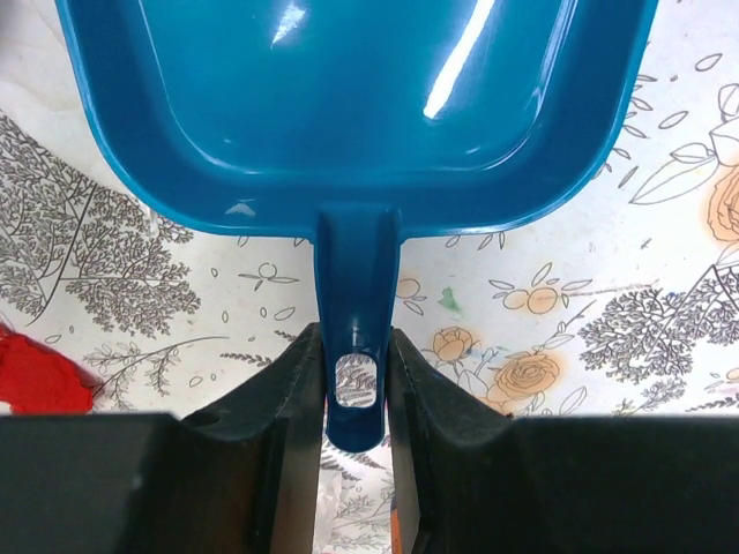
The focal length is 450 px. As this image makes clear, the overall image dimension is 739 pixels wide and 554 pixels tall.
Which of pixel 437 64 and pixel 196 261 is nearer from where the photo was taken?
pixel 437 64

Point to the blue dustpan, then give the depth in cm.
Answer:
(346, 104), 12.0 cm

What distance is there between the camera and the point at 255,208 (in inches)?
4.62

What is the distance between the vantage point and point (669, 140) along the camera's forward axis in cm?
13.2

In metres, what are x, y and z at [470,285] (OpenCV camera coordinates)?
(0.040, 0.002, 0.166)

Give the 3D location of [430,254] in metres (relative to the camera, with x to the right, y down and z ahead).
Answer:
(0.024, -0.009, 0.158)

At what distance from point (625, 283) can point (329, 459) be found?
0.163 metres

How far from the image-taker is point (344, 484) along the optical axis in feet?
0.824

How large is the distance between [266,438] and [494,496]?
32 millimetres

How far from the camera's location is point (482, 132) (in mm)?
125

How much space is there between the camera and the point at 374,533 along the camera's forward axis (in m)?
0.288

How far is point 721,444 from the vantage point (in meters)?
0.032

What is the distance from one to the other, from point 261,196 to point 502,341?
11.4cm

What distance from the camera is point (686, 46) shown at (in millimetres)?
117

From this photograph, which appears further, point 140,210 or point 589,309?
point 589,309

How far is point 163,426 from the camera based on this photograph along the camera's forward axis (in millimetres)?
37

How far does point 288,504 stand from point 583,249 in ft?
0.424

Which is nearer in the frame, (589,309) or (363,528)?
(589,309)
